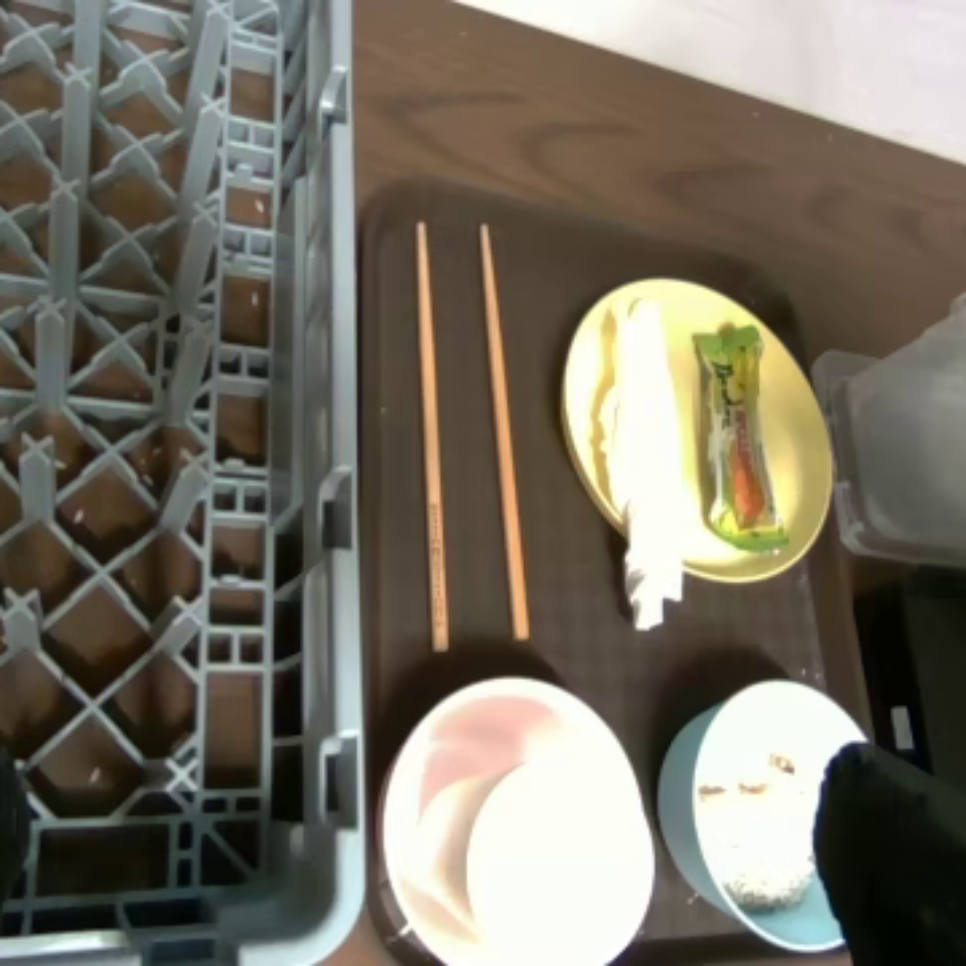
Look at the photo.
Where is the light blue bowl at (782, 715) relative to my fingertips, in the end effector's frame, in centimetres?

right 19.5 centimetres, down 23.6 centimetres and forward 28.5 centimetres

